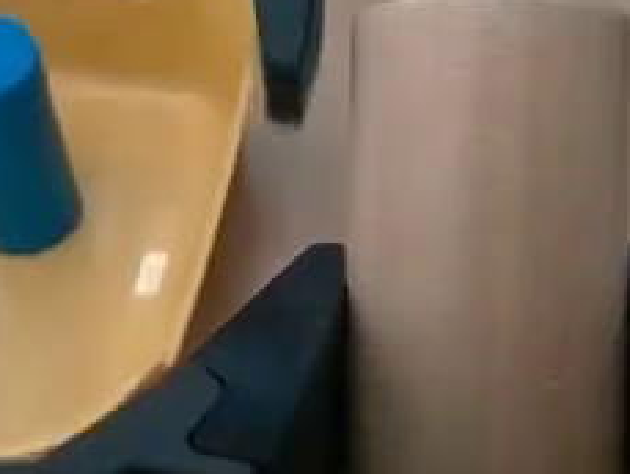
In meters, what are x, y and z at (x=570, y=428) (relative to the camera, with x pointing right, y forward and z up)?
(0.024, 0.084, -0.018)

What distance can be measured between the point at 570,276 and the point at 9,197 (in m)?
0.181

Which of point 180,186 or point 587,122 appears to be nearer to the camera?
point 587,122

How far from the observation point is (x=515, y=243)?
0.268 feet

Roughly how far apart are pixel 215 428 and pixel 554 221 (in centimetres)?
3.7

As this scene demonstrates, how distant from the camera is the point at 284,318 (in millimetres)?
85

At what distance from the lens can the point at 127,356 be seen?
237mm

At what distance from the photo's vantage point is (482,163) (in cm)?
8.2

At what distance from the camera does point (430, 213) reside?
0.084 metres

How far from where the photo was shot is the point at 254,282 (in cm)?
25.4

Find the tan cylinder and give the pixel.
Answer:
(488, 287)

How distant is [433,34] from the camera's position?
8.2 cm

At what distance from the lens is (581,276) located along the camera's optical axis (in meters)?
0.083

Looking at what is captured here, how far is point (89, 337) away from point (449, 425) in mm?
171

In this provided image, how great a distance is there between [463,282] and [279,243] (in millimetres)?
180

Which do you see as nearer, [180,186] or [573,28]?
[573,28]

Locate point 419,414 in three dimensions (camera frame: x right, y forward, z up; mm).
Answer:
(10, 85, -16)

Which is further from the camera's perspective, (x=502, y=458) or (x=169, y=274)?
(x=169, y=274)
